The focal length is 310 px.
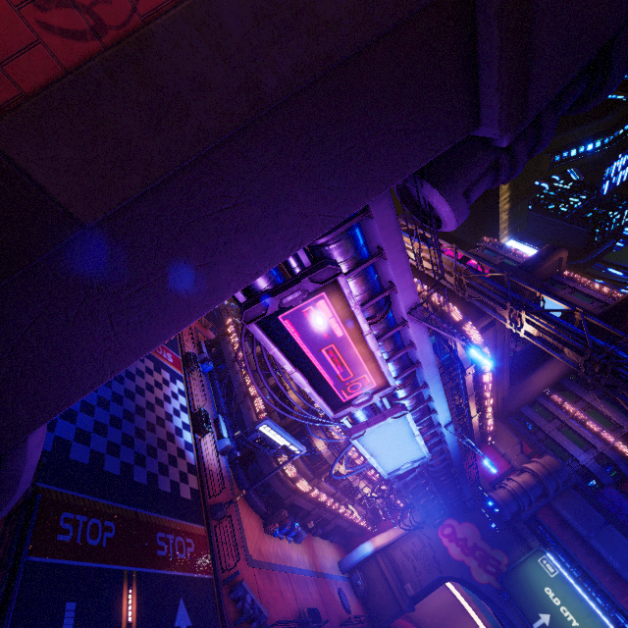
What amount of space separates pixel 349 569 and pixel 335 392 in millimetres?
32319

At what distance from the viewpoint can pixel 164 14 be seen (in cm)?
327

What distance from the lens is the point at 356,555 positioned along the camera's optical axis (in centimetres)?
3359

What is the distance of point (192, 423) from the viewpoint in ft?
83.0

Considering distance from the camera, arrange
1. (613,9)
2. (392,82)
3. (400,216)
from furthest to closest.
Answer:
1. (400,216)
2. (613,9)
3. (392,82)

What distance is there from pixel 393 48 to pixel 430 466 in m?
25.1

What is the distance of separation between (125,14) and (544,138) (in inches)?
398

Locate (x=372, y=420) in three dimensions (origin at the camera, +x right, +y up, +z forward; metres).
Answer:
(2.73, -4.98, 14.69)

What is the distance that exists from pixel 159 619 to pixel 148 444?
8.63 meters

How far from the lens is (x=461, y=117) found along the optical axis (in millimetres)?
6688

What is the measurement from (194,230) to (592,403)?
194ft

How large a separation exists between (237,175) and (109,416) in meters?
18.1

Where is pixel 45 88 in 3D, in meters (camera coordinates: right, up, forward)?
(-2.75, 2.30, 3.21)

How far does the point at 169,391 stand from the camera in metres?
25.4

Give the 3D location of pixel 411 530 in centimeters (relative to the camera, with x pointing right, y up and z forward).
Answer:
(1094, -2425, 3519)

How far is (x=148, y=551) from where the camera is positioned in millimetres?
14734

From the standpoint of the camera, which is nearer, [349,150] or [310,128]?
[310,128]

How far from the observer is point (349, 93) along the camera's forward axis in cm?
553

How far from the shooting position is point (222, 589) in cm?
1708

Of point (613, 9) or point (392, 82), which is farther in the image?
point (613, 9)

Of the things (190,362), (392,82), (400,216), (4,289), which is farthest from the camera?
(400,216)

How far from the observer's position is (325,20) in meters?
3.86

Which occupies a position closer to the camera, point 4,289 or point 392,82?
point 4,289
